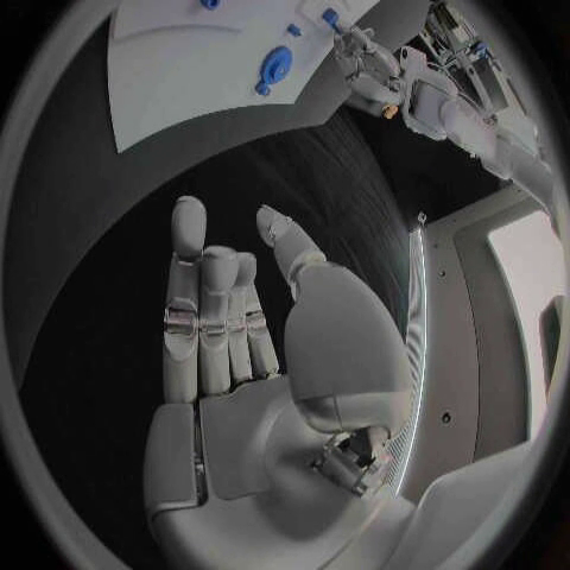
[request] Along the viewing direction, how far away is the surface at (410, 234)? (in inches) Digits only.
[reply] 108.4
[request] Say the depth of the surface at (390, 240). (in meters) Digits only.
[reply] 1.821
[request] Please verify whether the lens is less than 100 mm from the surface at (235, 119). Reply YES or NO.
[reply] NO.
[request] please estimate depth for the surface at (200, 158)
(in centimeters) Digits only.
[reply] 25.3
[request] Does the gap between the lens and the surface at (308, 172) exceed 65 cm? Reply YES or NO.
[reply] YES.
